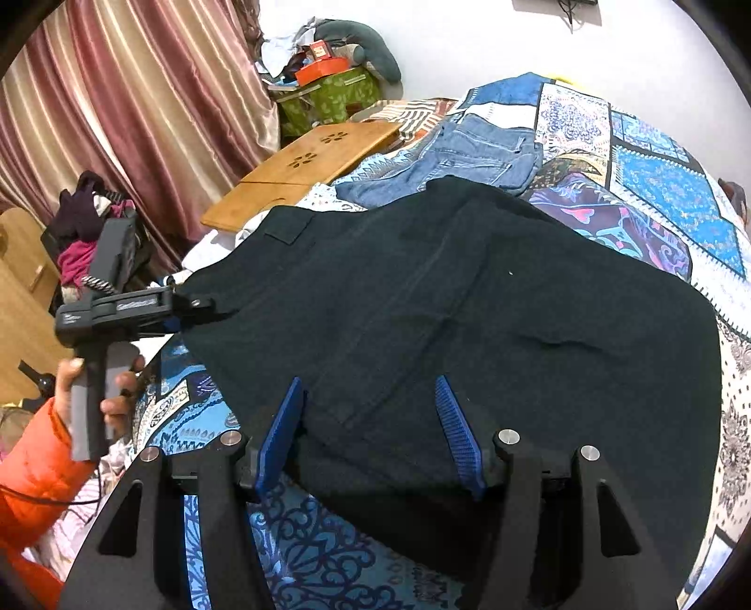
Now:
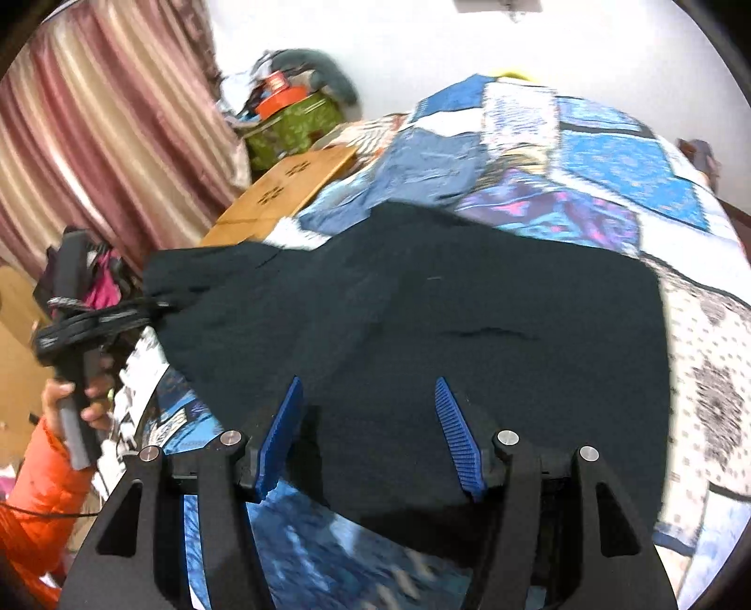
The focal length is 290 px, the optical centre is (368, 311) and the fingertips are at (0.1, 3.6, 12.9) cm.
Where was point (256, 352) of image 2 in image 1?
[278, 333]
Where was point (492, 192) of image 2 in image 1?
[558, 192]
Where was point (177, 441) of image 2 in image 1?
[177, 425]
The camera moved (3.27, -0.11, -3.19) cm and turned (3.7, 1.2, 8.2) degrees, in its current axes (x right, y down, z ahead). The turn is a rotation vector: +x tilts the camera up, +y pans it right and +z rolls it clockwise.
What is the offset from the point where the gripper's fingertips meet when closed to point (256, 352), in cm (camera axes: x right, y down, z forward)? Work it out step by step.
Match in image 1: (278, 333)
Lens distortion: too large to triangulate
Depth ≈ 17.9 cm
Right of the camera ≈ -7.3 cm
Down from the camera ≈ 2.7 cm
Offset = (right, down, depth) − fingertips = (-7.3, 2.7, 17.9) − (0.1, 3.6, 12.9) = (-7.4, -0.9, 5.0) cm
Is that point where the fingertips would close? no
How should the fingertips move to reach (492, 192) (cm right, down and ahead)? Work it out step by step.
Match in image 1: (558, 192)
Lens distortion: too large to triangulate
Depth ≈ 25.5 cm
Right of the camera ≈ 12.5 cm
Down from the camera ≈ -12.0 cm
Offset = (right, down, depth) − fingertips = (12.5, -12.0, 25.5) − (0.1, 3.6, 12.9) = (12.4, -15.6, 12.6) cm
Is that point where the fingertips would close? no
